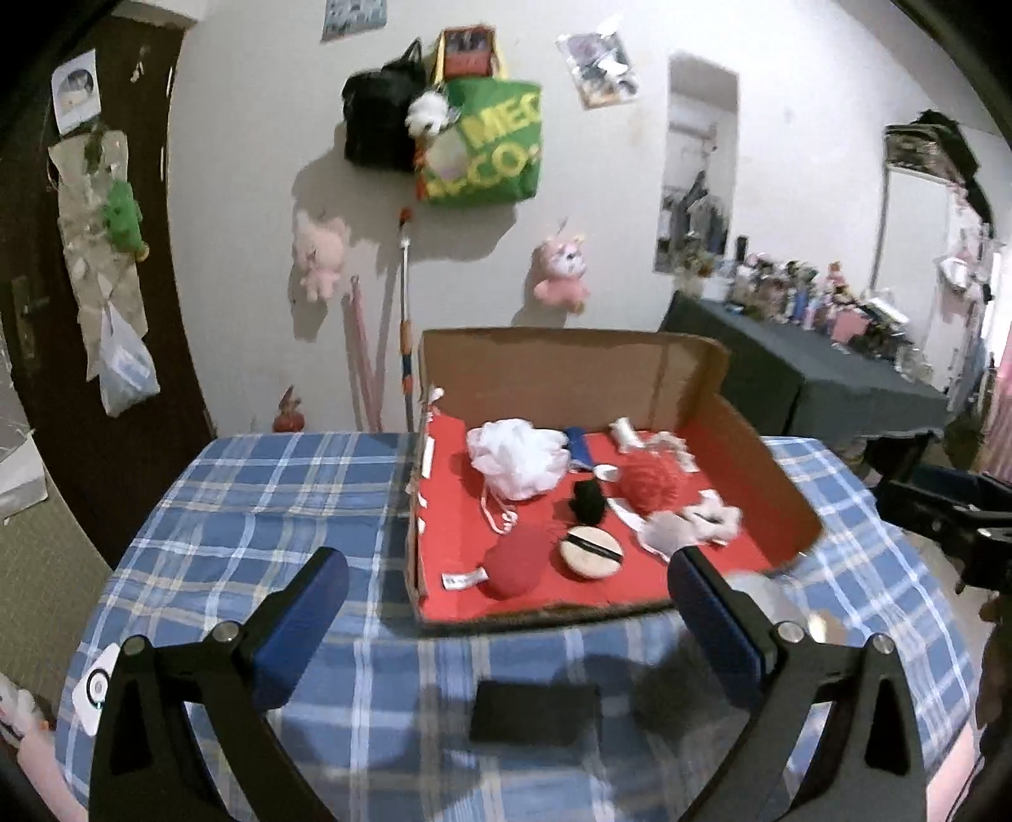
What's the depth to the round powder puff at (577, 543) (cm)? Answer in JSON.
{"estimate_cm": 32}

What's the depth to the dark red sponge at (514, 563) (cm)? Answer in JSON.
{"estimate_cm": 29}

What's the depth to the cardboard box (cm)? Answer in JSON.
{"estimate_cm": 44}

Is the dark red sponge at (514, 563) more than 7.1 cm in width? Answer in JSON.
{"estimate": false}

What's the as-the-crow-flies distance from the dark red sponge at (514, 563) to the cardboard box at (553, 378) (cm)? Answer in JSON.
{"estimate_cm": 23}

